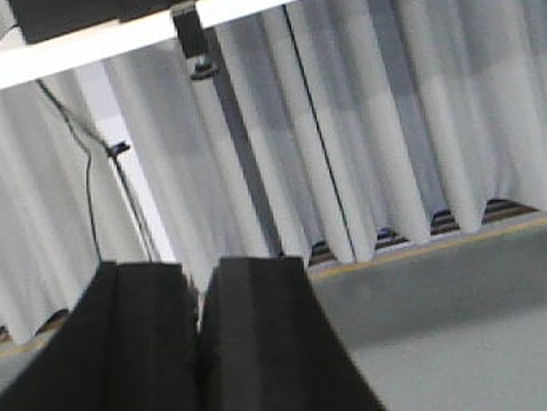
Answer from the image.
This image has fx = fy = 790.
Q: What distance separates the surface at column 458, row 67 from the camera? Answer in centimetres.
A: Approximately 164.9 cm
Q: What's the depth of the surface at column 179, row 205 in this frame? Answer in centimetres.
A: Approximately 173.9 cm
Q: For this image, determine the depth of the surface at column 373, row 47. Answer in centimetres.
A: Approximately 159.0 cm
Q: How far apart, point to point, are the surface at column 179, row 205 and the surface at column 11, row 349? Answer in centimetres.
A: Approximately 55.6 cm
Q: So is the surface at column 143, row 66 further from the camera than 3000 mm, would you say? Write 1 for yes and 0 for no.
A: 0
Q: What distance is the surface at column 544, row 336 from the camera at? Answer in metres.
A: Approximately 1.494 m
